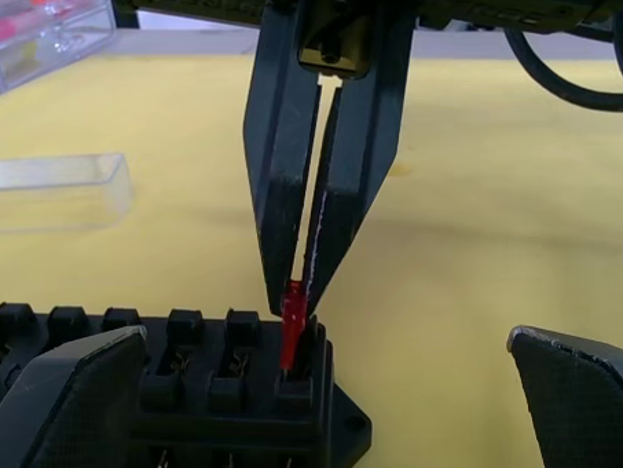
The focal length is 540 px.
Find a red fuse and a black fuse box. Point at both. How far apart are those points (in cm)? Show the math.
Red fuse: at (294, 303), depth ≈ 11.9 cm
Black fuse box: at (239, 441), depth ≈ 11.9 cm
Gap across the image ≈ 3.3 cm
Depth gap = 11.9 − 11.9 = 0.0 cm
Distance = √(gap across the image² + depth gap²) = √(3.3² + 0.0²) = 3.3 cm
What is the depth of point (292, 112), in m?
0.115
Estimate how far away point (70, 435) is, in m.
0.068
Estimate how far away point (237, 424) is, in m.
0.117
